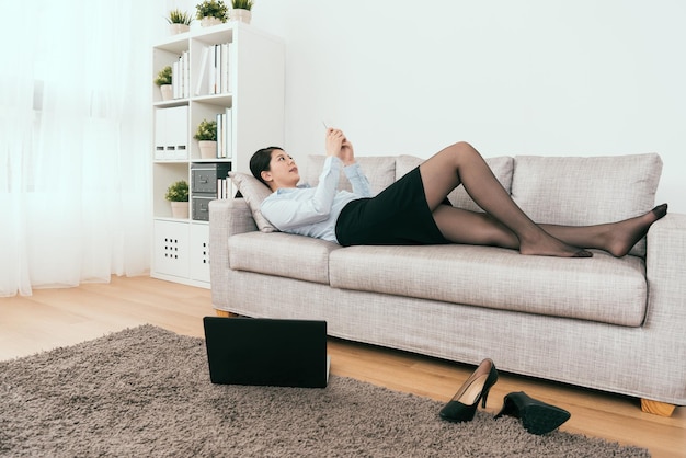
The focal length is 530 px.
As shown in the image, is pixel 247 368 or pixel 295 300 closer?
pixel 247 368

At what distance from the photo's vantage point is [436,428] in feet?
4.54

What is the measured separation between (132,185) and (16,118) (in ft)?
2.89

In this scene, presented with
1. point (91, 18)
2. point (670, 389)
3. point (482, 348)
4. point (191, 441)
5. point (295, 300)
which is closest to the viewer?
point (191, 441)

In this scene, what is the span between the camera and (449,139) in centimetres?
296

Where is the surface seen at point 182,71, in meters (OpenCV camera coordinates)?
(-1.08, -1.05, 3.57)

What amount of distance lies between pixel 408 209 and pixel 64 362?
1345 millimetres

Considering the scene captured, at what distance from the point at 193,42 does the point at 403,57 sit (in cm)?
140

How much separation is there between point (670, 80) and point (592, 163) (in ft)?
2.07

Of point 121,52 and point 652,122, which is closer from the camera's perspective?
point 652,122

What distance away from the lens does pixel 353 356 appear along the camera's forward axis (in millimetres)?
2055

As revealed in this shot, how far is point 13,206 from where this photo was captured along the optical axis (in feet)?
10.1

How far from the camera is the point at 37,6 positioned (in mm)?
3109

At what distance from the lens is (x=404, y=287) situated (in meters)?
1.92

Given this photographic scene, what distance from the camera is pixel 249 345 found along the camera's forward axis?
1.62 m

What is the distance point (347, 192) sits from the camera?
253 centimetres

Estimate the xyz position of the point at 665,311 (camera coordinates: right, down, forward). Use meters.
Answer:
(0.94, 0.24, 1.55)

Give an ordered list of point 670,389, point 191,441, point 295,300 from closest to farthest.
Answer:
point 191,441
point 670,389
point 295,300

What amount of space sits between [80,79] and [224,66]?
2.98 ft

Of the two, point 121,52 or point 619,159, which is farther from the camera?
point 121,52

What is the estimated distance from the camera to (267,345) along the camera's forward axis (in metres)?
1.61

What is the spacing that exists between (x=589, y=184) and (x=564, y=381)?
0.84 metres

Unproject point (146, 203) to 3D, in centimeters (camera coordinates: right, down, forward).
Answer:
(-143, -19, 386)
